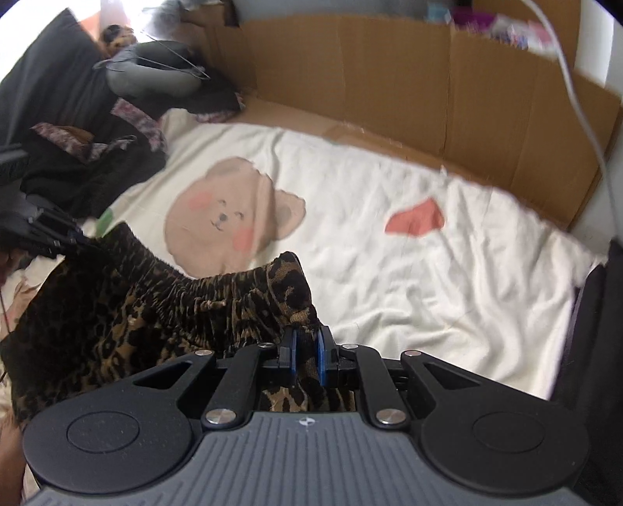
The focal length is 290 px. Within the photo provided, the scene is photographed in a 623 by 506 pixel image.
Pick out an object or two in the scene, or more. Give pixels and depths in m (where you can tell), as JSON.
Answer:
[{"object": "sheet", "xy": [428, 280], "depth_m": 0.276}, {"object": "garment", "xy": [156, 311]}]

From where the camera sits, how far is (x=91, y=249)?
259 mm

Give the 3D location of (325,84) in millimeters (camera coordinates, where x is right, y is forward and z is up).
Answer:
(34, 485, 345)

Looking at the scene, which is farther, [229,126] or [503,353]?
[229,126]

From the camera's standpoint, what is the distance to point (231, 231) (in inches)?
13.93

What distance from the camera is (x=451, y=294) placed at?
0.855ft

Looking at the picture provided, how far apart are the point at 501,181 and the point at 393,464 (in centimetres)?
42.8

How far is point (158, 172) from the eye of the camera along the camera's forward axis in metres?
0.458

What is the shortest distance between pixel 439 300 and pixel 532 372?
122mm

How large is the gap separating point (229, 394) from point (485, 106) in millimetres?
409

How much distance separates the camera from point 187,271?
33.1cm

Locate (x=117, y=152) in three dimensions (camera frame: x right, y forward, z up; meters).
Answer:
(-0.366, 0.442, 0.213)

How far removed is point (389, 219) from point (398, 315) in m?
0.122

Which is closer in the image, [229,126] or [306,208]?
[306,208]

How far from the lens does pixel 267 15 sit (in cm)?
44.3

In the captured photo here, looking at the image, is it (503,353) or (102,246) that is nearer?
(503,353)

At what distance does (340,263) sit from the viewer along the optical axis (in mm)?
306

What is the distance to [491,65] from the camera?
236mm
